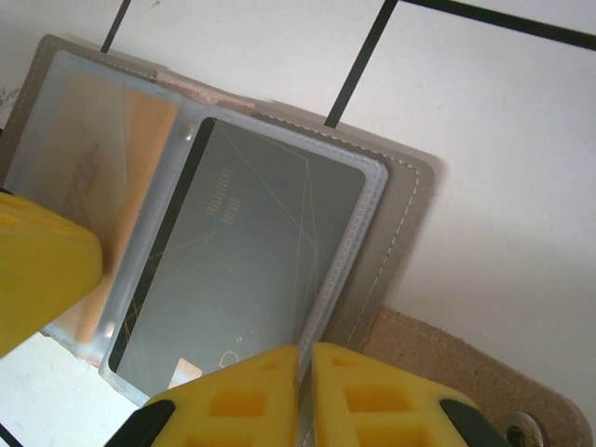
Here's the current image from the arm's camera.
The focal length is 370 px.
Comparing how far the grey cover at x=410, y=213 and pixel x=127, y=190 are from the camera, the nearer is the grey cover at x=410, y=213.
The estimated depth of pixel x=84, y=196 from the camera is 5.0 in.
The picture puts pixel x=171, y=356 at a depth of 4.4 in.
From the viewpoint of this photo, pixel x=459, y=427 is 2.2 in away.
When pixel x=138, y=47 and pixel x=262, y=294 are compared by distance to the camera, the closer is pixel x=262, y=294.
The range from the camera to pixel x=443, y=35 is 4.1 in.
